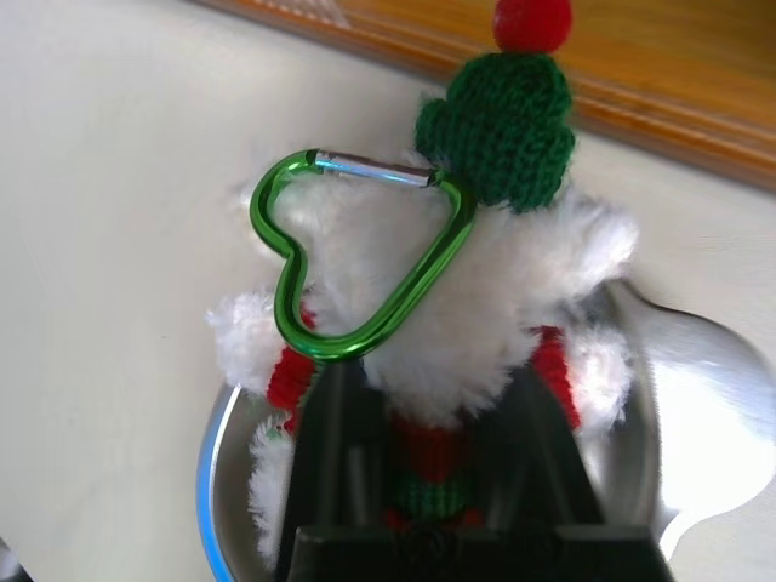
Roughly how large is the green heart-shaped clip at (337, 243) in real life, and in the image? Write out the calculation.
Real size ~ 3.4 cm
Opposite edges: (276, 321), (399, 166)
Size in pixels = sqrt((399 - 276)**2 + (321 - 166)**2) = 198 px
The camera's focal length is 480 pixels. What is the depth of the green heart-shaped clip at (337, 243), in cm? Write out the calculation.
Depth = focal length * real size / size in pixels = 480 * 3.4 / 198 = 8.2 cm
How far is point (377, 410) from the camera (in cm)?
7.1
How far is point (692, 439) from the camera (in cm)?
10.2
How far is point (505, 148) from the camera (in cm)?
7.8
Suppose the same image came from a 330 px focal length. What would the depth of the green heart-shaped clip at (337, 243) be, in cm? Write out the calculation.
Depth = focal length * real size / size in pixels = 330 * 3.4 / 198 = 5.7 cm
